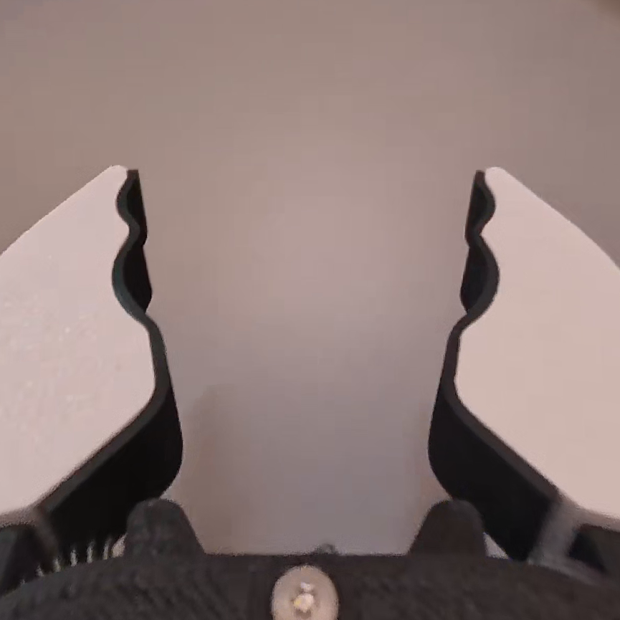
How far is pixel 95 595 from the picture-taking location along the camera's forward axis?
0.056m

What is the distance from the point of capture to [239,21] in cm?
28.6

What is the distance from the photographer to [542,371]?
0.080 meters

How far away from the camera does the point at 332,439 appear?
23.4 cm

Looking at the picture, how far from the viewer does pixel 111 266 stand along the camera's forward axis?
94 millimetres

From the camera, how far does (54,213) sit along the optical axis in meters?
0.105

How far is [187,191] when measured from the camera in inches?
10.36

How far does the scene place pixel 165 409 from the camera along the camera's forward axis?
76mm
